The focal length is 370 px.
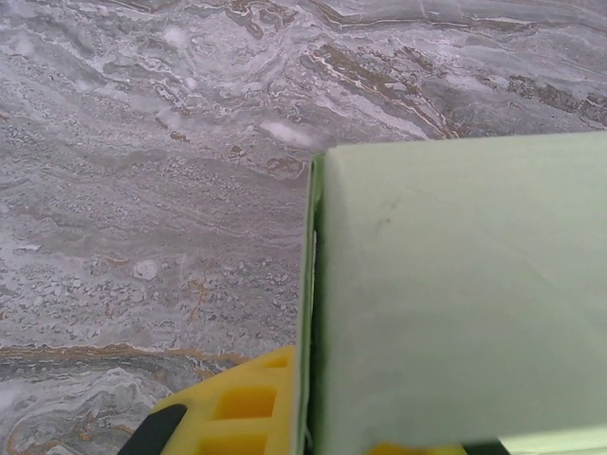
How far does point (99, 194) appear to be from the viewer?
0.621 ft

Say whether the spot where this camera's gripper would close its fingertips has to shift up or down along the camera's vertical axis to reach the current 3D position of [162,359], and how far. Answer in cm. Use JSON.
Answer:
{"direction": "down", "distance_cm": 2.1}

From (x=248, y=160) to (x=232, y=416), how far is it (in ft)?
0.542

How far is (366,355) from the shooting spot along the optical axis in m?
0.067

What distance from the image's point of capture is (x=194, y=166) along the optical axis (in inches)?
8.16

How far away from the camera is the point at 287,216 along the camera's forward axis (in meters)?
0.203

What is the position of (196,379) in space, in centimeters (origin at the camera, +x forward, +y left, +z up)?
(15.7, 4.7, -6.4)

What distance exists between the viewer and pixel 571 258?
76mm

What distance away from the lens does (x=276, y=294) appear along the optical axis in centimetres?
18.1

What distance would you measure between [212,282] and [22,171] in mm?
115

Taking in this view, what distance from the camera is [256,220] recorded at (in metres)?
0.198

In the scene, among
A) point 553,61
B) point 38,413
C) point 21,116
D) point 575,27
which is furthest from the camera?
point 575,27

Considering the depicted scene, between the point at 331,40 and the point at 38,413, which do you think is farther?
the point at 331,40

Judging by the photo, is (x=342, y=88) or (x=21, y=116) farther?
(x=342, y=88)

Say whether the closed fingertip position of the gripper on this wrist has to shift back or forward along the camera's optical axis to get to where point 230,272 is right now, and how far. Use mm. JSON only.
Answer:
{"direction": "forward", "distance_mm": 89}

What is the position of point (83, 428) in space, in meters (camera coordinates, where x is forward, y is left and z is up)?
(0.142, 0.087, -0.078)

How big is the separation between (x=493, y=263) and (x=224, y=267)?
5.25 inches

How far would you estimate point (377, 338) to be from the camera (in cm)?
6.9

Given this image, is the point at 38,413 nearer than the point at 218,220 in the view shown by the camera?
Yes

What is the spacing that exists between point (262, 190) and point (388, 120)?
0.104 metres

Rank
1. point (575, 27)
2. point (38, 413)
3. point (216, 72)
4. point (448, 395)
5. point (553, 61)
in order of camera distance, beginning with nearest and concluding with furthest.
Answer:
point (448, 395), point (38, 413), point (216, 72), point (553, 61), point (575, 27)

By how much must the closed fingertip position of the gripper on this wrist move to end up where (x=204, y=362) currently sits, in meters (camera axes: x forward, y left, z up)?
(0.068, 0.046, -0.023)

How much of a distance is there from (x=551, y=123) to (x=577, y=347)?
275 mm

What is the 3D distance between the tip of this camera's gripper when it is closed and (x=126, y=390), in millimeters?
100

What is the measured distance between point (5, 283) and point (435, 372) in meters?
0.184

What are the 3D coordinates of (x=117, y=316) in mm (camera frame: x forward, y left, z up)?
(164, 85, -39)

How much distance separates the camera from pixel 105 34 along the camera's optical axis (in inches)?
9.61
